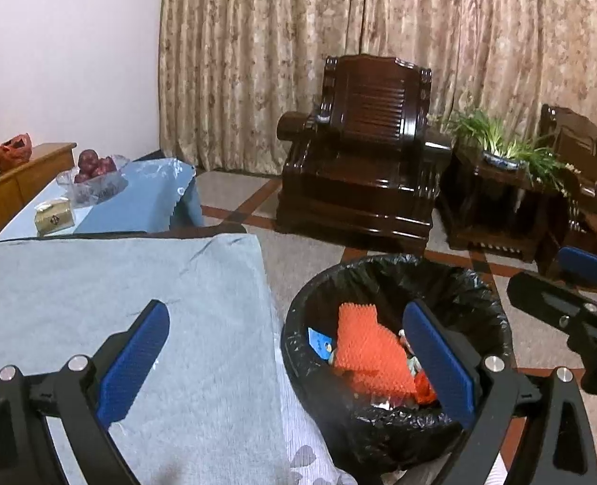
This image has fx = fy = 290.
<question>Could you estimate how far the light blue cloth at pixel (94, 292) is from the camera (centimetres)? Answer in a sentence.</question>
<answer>The distance between the lens and the light blue cloth at pixel (94, 292) is 42.9 centimetres.</answer>
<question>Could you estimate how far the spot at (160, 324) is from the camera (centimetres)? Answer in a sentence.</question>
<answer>The distance between the lens and the spot at (160, 324) is 10.2 centimetres.</answer>
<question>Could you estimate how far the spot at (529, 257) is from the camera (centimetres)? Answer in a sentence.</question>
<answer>The distance between the lens and the spot at (529, 257) is 139.8 centimetres.</answer>
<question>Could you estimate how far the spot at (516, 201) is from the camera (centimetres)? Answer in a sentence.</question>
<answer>The distance between the lens and the spot at (516, 201) is 171.3 centimetres.</answer>
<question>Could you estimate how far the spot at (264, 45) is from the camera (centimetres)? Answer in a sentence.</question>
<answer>The distance between the lens and the spot at (264, 45) is 184.0 centimetres.</answer>
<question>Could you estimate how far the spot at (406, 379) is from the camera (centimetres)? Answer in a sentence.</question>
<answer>The distance between the lens and the spot at (406, 379) is 39.0 centimetres.</answer>
